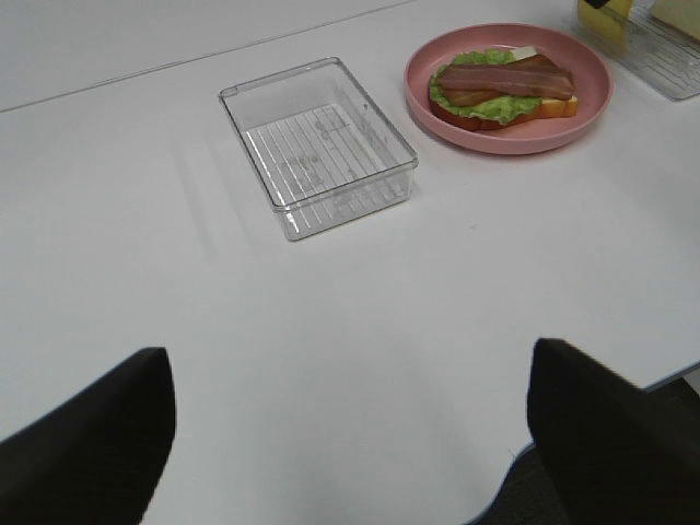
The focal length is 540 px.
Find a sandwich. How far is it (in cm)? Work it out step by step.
Pixel: (494, 88)
Opposite edges: (429, 97), (572, 78)
Span in pixels = √((572 - 429)² + (97 - 78)²) = 144 px
True span ≈ 14.6 cm
Depth = focal length × true span / span in pixels = 540 × 14.6 / 144 = 54.8 cm
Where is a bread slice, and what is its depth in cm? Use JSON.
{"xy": [552, 108], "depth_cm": 54.8}
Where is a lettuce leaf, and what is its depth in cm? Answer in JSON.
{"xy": [504, 108], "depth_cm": 53.5}
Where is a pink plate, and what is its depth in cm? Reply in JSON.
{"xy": [536, 136], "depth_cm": 53.9}
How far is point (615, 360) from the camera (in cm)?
38.4
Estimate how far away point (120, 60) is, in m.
0.695
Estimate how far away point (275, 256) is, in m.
0.468
